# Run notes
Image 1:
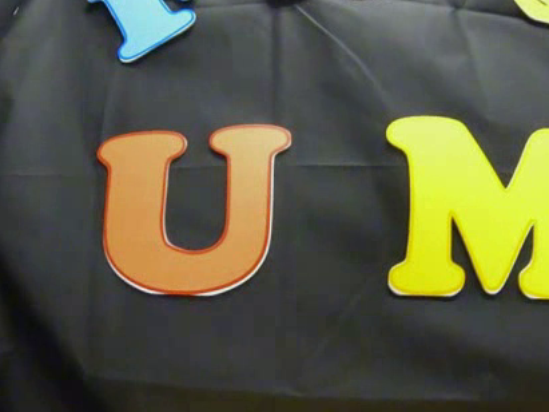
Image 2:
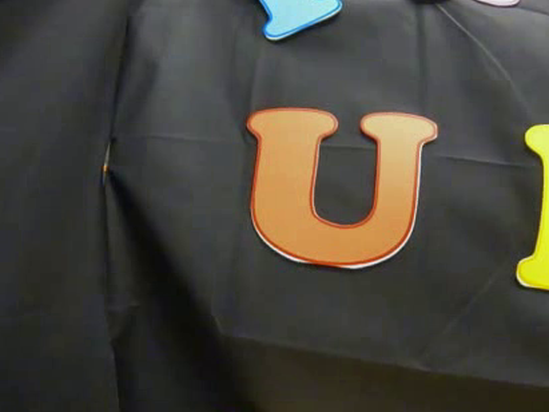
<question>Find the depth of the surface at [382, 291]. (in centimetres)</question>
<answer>61.9</answer>
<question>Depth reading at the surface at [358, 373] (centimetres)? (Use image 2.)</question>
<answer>60.4</answer>
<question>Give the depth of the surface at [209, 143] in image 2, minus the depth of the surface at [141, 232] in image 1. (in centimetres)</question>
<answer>10.3</answer>
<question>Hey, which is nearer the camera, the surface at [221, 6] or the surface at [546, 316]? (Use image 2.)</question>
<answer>surface at [546, 316]</answer>
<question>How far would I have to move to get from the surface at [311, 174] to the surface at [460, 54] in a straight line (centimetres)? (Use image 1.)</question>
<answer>36.7</answer>
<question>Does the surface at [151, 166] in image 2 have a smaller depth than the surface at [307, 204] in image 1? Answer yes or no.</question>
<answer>no</answer>
